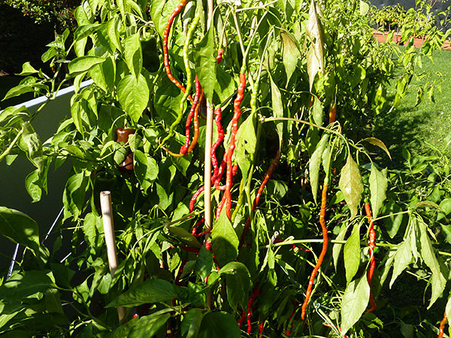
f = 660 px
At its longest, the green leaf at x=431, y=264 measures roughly 125 mm.
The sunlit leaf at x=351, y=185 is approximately 37 mm in width.
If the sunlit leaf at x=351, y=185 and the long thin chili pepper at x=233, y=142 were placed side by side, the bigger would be the long thin chili pepper.
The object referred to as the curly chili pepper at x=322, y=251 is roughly 229 mm long.
